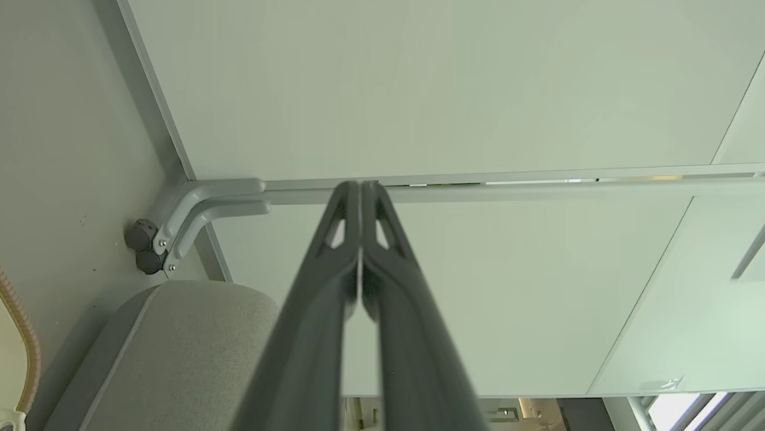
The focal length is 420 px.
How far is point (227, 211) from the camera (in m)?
0.99
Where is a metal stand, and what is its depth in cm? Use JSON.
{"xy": [215, 199], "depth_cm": 97.4}
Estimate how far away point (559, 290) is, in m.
1.14
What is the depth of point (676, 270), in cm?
107.1
